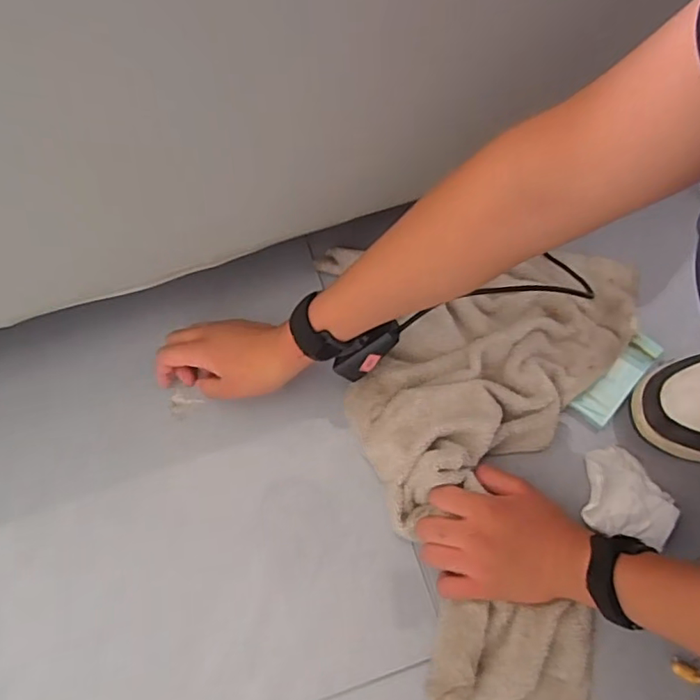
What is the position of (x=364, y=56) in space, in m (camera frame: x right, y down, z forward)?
(0.011, -0.217, 0.424)

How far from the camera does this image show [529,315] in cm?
57.9

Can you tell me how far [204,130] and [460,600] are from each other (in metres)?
0.436

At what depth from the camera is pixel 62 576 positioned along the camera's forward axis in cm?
51.7

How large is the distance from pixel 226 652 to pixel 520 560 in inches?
10.65

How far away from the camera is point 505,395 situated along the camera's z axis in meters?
0.521

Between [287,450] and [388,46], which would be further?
[287,450]

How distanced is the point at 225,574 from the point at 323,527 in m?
0.100

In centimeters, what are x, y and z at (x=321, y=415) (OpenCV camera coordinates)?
(-2.8, 6.5, 54.4)

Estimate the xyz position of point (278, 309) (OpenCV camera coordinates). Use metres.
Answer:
(-0.080, -0.044, 0.634)

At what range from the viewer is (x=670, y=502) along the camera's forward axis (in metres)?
0.478

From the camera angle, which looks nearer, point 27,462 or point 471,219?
point 471,219

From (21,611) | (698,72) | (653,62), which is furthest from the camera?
(21,611)

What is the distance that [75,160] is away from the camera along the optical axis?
0.433 m

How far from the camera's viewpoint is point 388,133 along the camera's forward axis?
0.485 m

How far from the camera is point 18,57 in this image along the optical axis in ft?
1.180

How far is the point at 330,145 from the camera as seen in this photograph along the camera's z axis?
48.6 centimetres

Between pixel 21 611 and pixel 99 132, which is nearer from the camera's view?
pixel 99 132

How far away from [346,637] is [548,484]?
23.1 centimetres

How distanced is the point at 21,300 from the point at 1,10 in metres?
0.246

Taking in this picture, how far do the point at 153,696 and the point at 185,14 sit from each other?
1.720 feet

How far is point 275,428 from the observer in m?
0.549

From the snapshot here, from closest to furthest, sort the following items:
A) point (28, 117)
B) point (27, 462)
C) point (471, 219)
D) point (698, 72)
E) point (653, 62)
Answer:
point (698, 72), point (653, 62), point (471, 219), point (28, 117), point (27, 462)
